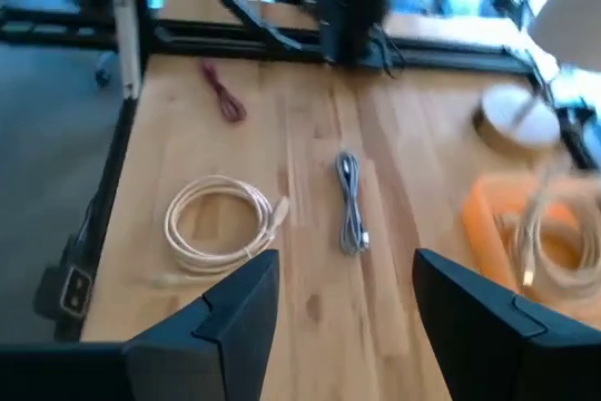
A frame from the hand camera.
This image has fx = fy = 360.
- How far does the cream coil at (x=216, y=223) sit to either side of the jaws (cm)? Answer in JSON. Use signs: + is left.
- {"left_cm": 14.2}
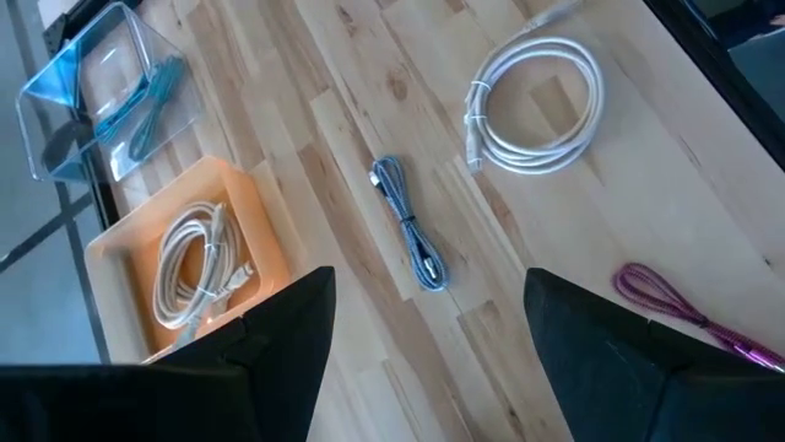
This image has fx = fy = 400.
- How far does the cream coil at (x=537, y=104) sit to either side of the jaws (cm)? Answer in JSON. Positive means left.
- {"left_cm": -13.8}
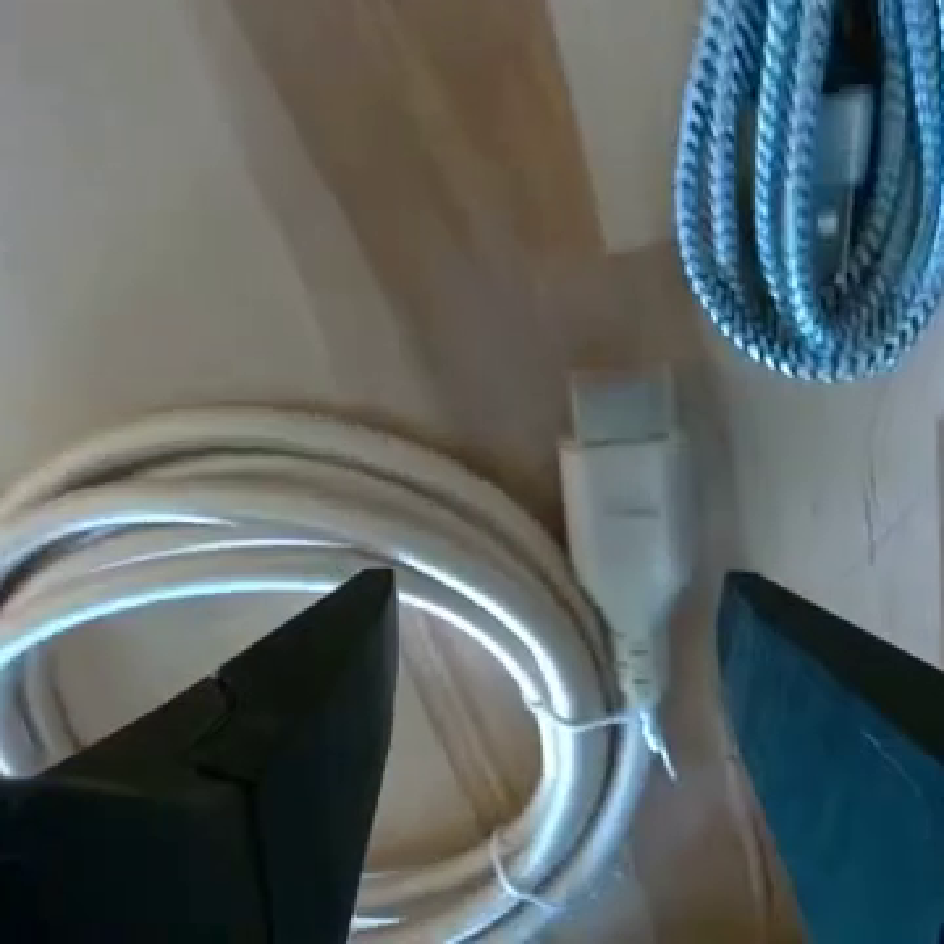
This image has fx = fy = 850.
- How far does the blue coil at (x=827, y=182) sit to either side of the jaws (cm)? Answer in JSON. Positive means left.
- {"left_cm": -3.3}
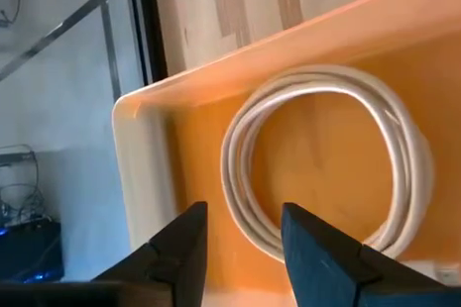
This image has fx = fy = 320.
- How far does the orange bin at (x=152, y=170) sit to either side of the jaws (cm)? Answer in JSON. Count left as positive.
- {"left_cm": 7.2}
